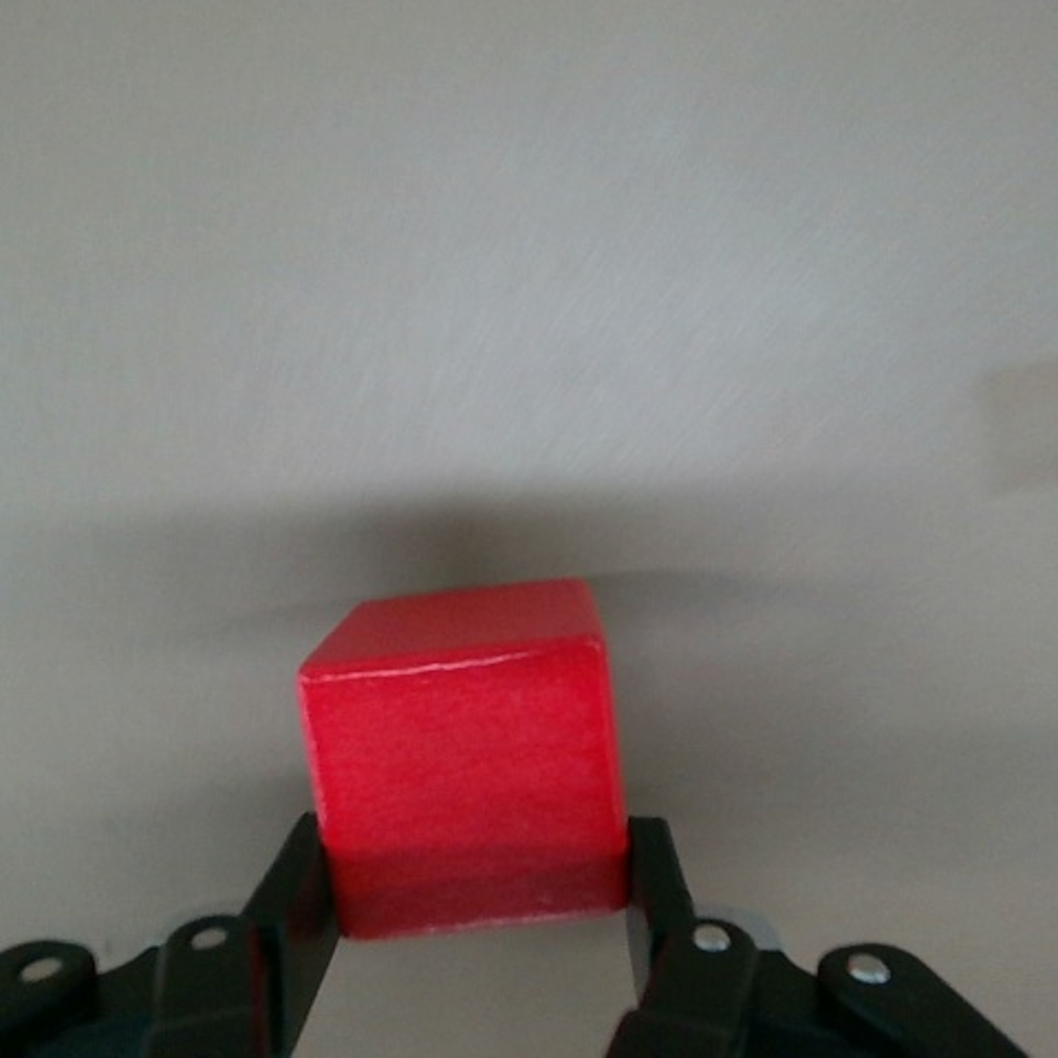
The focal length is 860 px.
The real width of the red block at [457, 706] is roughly 5.0 cm.
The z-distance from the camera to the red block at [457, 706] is 13.7 cm.
